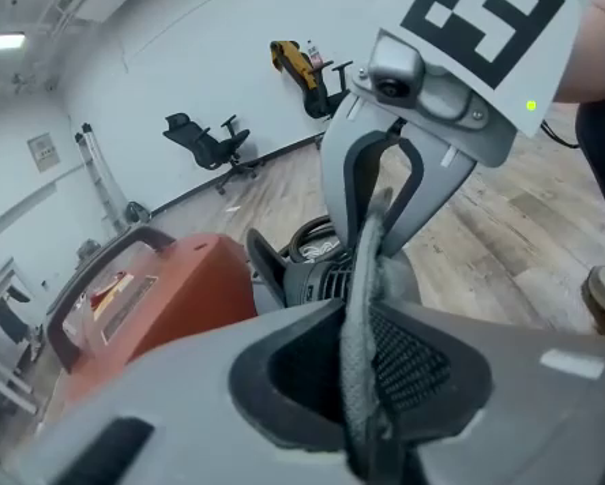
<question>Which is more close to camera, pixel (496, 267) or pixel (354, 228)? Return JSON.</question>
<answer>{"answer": "pixel (354, 228)"}</answer>
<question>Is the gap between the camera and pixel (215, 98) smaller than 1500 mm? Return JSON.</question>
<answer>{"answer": false}</answer>
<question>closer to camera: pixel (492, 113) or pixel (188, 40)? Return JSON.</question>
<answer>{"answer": "pixel (492, 113)"}</answer>
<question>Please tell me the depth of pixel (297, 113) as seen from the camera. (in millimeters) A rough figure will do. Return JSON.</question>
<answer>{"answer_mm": 2186}</answer>
